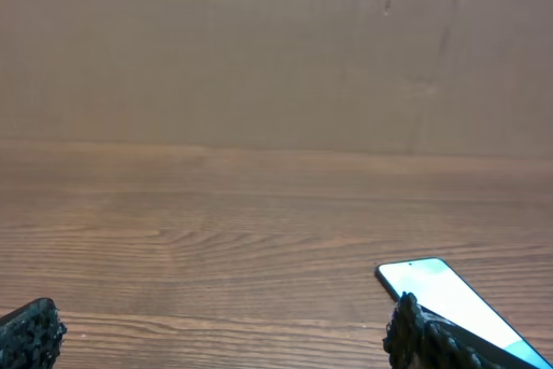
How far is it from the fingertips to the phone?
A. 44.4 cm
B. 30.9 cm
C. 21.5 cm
B. 30.9 cm
